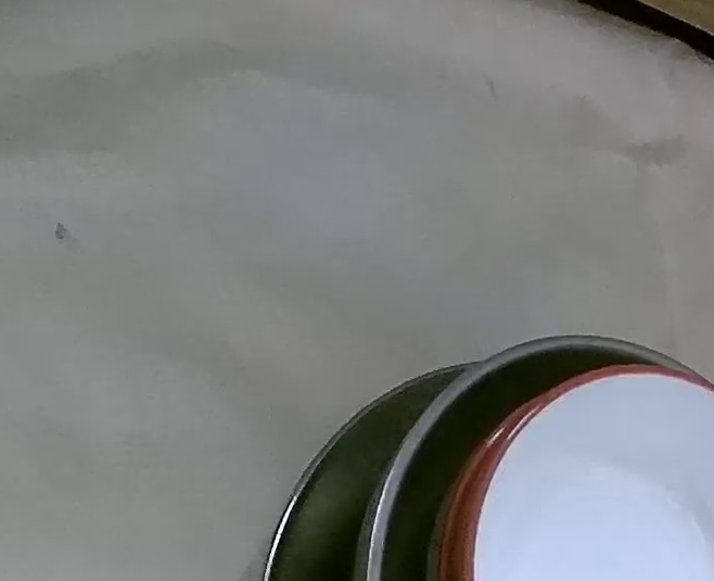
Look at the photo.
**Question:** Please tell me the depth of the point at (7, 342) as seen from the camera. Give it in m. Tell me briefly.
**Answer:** The point at (7, 342) sits about 0.211 m away.

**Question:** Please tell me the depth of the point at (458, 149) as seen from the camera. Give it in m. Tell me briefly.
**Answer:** The point at (458, 149) sits about 0.303 m away.

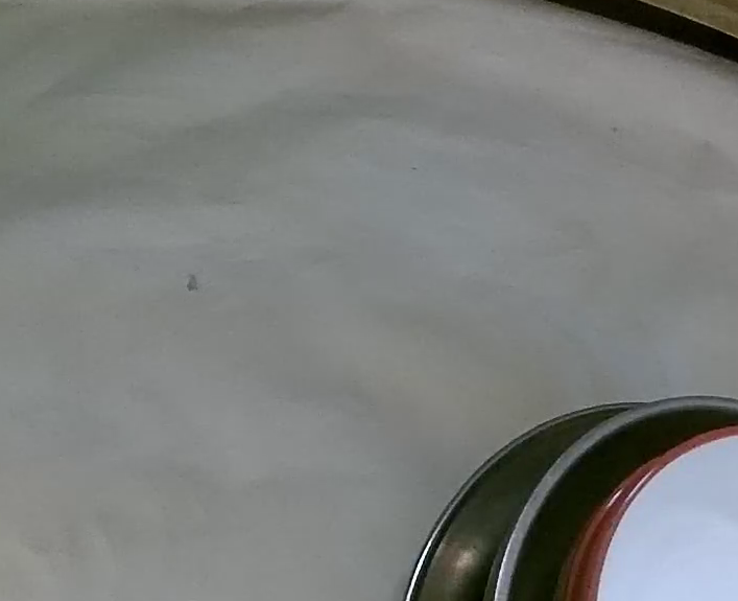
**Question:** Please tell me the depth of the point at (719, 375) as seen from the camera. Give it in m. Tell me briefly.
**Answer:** The point at (719, 375) sits about 0.255 m away.

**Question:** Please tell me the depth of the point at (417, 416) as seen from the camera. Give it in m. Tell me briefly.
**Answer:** The point at (417, 416) sits about 0.225 m away.

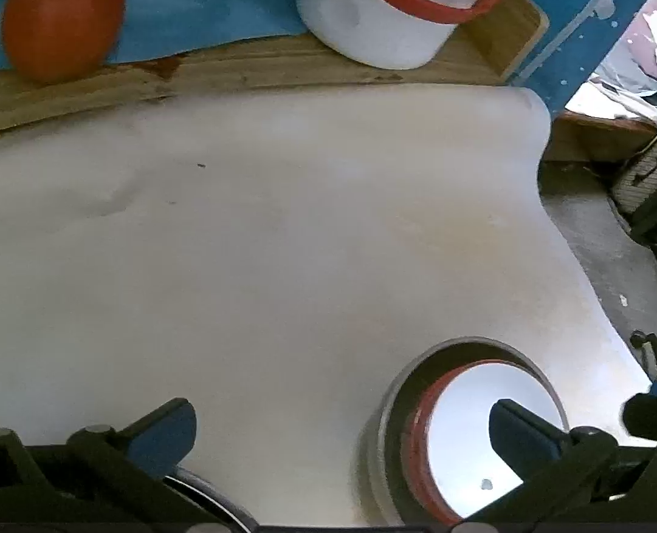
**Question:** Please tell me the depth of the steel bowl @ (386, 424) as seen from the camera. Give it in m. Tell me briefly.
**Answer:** The steel bowl @ (386, 424) sits about 0.203 m away.

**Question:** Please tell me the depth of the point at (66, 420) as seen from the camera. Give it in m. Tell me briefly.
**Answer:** The point at (66, 420) sits about 0.187 m away.

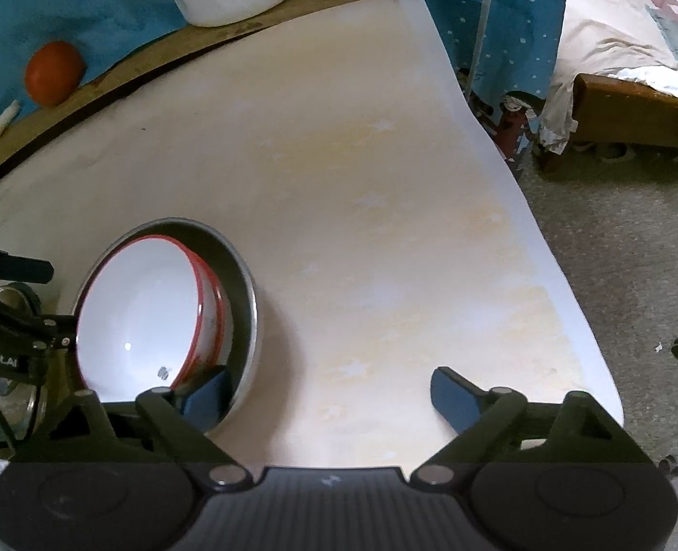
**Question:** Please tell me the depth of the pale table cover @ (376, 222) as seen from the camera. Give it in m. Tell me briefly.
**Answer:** The pale table cover @ (376, 222) sits about 0.215 m away.

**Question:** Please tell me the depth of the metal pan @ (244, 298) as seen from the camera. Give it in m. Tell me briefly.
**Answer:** The metal pan @ (244, 298) sits about 0.163 m away.

